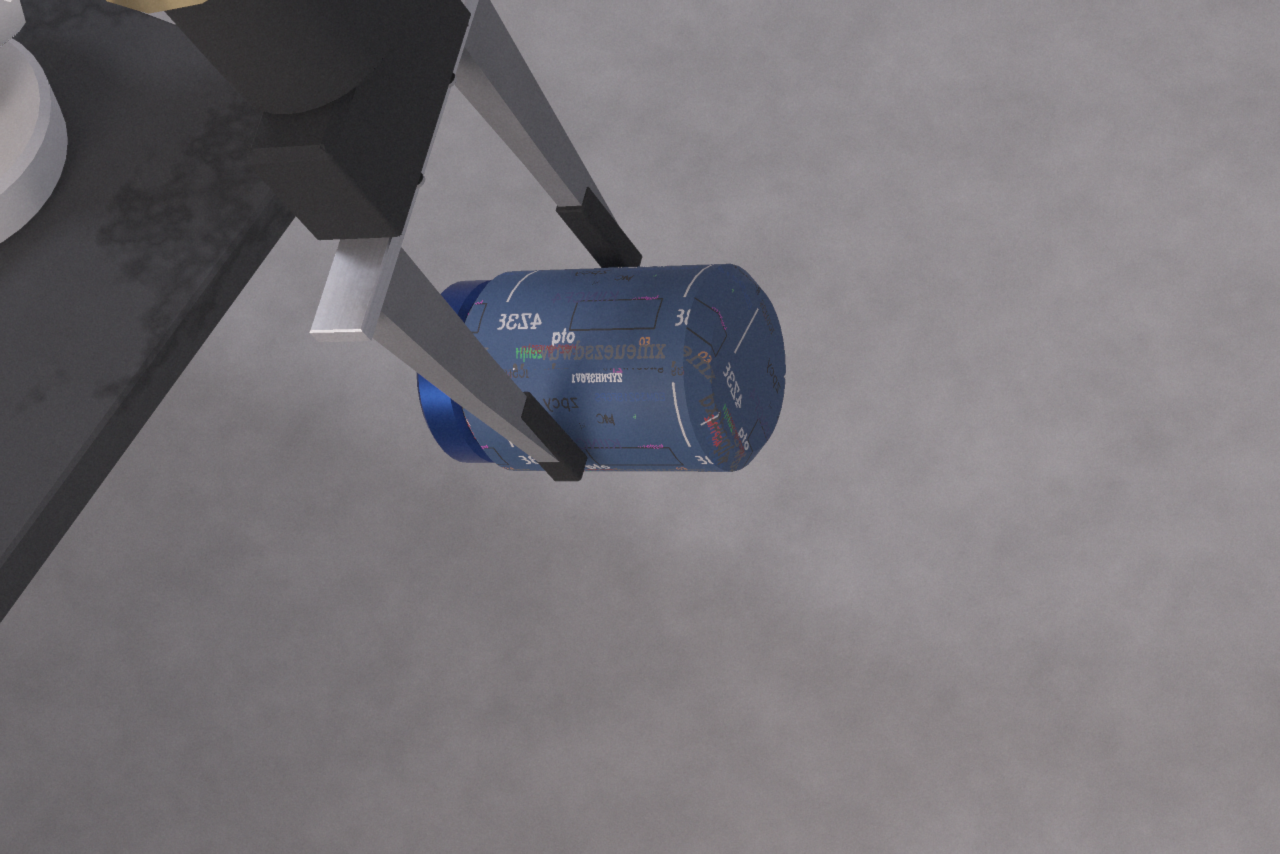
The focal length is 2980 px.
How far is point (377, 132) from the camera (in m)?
0.804
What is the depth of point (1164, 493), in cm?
201.5
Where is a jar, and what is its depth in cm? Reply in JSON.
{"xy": [625, 365], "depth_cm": 90.1}
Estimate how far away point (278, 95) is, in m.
0.785
